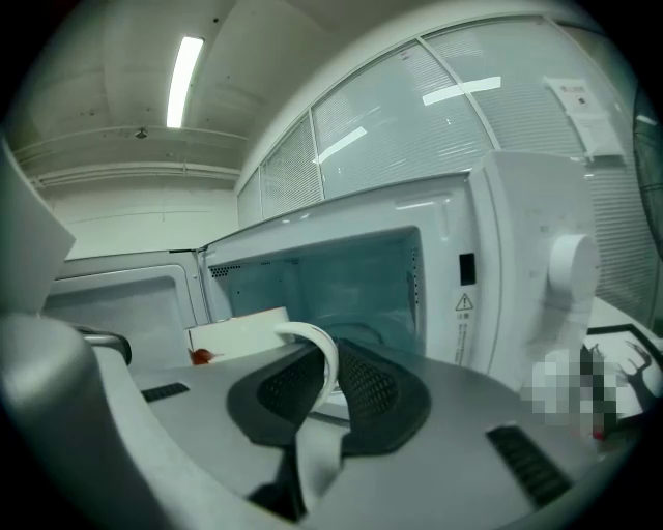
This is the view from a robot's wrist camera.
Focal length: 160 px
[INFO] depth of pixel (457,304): 9.2cm.
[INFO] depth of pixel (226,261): 18.6cm.
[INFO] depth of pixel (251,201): 210.2cm.
